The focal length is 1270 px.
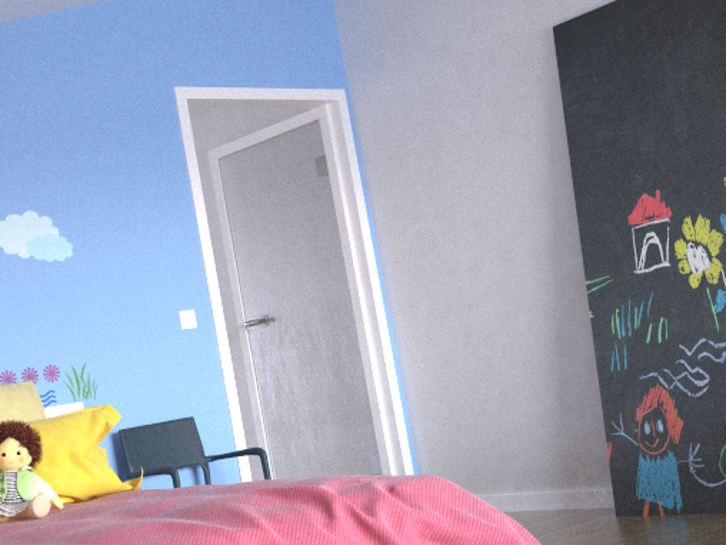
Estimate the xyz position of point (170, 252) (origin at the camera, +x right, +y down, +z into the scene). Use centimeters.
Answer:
(-84, -9, 545)

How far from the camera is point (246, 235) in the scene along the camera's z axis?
6784 millimetres

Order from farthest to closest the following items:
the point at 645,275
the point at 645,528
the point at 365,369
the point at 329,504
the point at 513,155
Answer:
the point at 365,369 > the point at 513,155 > the point at 645,275 > the point at 645,528 > the point at 329,504

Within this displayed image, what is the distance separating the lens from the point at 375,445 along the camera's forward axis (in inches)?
246

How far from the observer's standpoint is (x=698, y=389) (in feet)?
15.9

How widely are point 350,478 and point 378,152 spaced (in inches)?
120

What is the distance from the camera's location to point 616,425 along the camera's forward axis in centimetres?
511

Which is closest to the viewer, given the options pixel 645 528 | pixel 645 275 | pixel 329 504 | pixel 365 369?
pixel 329 504

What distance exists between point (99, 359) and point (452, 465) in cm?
185

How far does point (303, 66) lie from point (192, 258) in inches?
48.5

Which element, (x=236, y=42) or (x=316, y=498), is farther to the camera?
(x=236, y=42)

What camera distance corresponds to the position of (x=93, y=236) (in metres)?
5.20

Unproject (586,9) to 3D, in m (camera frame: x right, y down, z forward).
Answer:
(0.91, -1.07, 5.31)

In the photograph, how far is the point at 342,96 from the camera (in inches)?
248

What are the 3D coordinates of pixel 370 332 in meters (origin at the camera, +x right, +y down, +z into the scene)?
(0.04, 0.30, 6.24)

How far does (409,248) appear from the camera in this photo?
614 centimetres

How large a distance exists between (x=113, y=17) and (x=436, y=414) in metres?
2.37

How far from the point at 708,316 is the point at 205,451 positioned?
2.12 m

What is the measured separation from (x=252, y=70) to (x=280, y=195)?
84 centimetres

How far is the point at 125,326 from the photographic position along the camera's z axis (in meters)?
5.23

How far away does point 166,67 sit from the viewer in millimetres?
5617

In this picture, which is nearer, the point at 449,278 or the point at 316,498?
the point at 316,498
